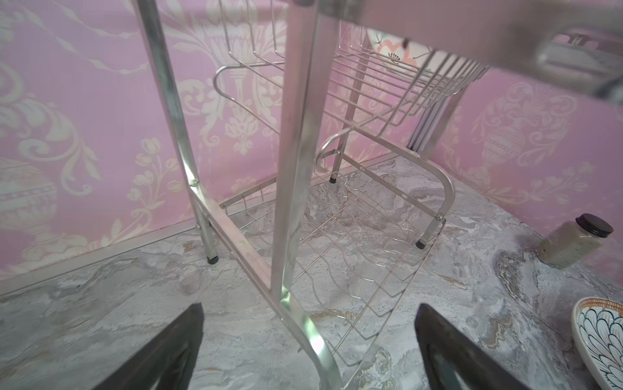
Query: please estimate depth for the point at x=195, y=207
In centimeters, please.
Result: 26.9 cm
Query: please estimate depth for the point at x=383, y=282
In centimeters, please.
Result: 36.2 cm
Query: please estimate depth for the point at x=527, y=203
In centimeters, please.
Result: 56.8 cm
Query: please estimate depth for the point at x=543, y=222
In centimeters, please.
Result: 55.2 cm
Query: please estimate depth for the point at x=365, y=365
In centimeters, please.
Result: 27.7 cm
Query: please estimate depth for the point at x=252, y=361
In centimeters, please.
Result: 26.3 cm
